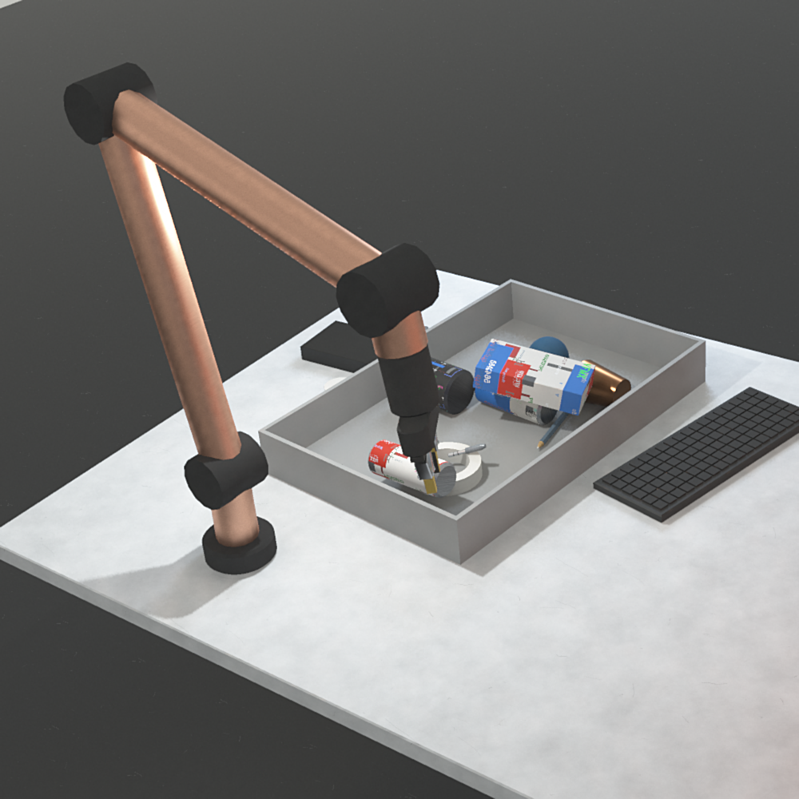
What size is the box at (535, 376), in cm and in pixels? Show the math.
Actual size ≈ 17.4 cm
Endpoints: (478, 361), (589, 391)
Size in pixels = √((589 − 478)² + (391 − 361)²) = 115 px
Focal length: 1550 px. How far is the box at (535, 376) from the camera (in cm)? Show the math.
Distance from the camera = focal length × actual size / size in pixels = 1550 × 17.4 / 115 = 234.5 cm
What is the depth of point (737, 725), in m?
1.816
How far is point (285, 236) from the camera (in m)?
1.758
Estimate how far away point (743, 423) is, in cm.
234.6
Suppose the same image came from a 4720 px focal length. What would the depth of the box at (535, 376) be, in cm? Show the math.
Distance from the camera = focal length × actual size / size in pixels = 4720 × 17.4 / 115 = 714.2 cm
